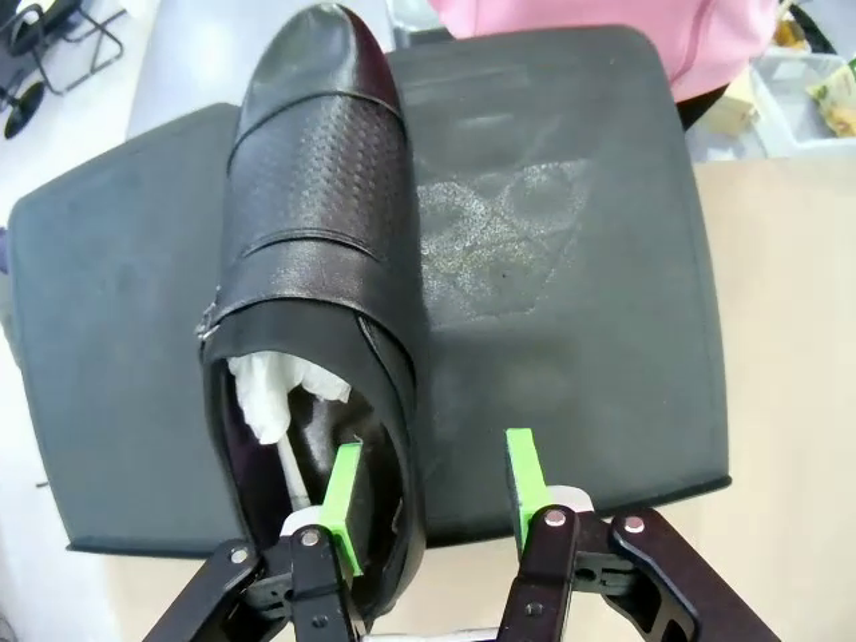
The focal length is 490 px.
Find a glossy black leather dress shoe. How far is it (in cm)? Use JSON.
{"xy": [318, 273], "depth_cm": 14.3}
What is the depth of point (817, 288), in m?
0.285
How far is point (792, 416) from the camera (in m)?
0.272
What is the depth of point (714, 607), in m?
0.066
